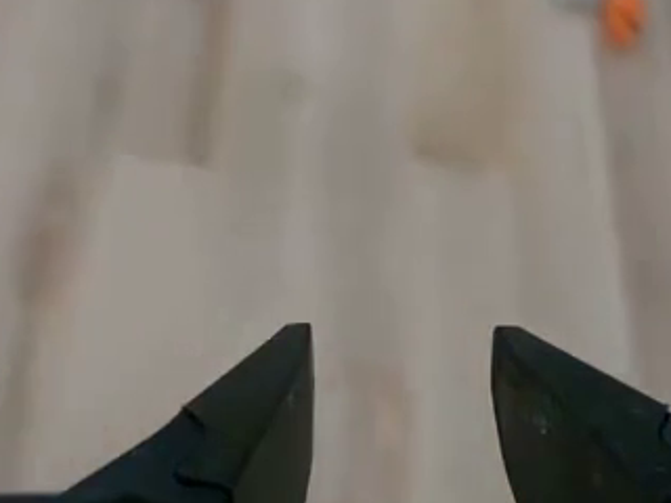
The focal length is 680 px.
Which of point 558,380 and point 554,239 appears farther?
point 554,239

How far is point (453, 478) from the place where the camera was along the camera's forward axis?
251mm

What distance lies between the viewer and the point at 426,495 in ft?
0.812

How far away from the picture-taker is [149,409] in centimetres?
24.8

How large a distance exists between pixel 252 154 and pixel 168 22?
7.9 cm

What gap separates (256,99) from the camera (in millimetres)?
301

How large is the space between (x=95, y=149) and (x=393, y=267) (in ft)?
0.436

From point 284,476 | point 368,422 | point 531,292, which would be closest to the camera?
point 284,476

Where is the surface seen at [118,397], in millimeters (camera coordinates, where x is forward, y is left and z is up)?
(249, 79, -53)

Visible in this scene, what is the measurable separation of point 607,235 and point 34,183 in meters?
0.242

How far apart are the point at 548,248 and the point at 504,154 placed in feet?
0.156

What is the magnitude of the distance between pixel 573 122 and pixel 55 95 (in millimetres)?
233

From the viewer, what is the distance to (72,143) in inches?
11.14

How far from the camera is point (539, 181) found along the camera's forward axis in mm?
301

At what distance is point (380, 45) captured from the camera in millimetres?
319

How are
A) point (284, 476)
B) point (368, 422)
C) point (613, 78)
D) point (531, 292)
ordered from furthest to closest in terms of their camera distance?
point (613, 78) > point (531, 292) > point (368, 422) > point (284, 476)

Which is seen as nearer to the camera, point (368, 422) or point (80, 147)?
point (368, 422)

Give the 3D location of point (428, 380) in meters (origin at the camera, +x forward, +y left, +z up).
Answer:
(0.263, -0.036, -0.050)

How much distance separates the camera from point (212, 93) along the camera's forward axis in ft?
0.981

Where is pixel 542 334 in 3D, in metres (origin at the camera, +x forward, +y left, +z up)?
(0.275, -0.084, -0.033)

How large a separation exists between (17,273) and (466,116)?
20.1 centimetres

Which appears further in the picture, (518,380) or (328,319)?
(328,319)

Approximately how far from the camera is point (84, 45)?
0.301 metres
